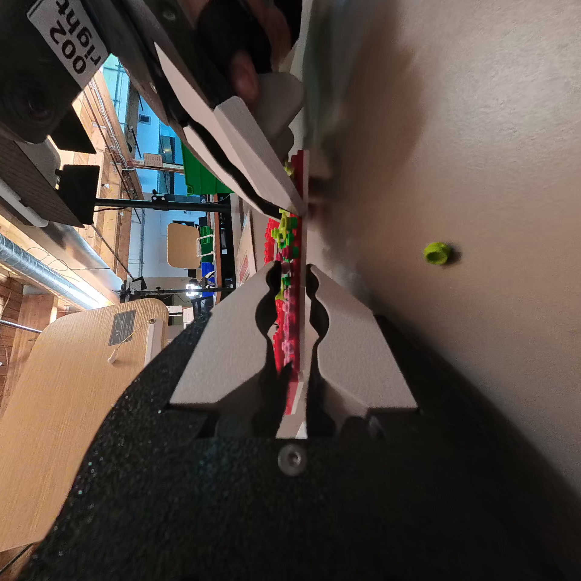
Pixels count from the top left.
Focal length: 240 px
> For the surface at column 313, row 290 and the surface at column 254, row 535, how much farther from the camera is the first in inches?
~3.0 inches
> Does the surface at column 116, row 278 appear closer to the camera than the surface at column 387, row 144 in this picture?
no
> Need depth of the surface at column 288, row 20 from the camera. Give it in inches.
~5.8 inches
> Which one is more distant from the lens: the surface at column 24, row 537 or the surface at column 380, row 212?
the surface at column 24, row 537
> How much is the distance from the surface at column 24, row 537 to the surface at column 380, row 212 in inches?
~20.6 inches
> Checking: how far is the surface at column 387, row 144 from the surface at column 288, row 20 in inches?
~4.6 inches
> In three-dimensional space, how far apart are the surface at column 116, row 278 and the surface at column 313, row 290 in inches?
~221.3 inches
